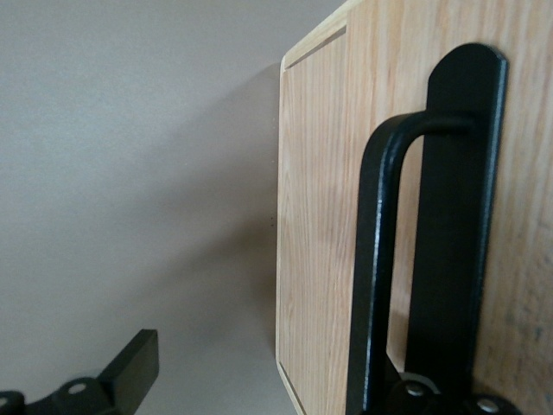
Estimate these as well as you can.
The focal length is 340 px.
When the surface at (454, 301) and the surface at (141, 260) are compared by camera distance, the farther is the surface at (141, 260).
The surface at (454, 301) lies at a distance from the surface at (225, 264) of about 27cm.
The surface at (80, 346) appears at a camera distance of 32cm.
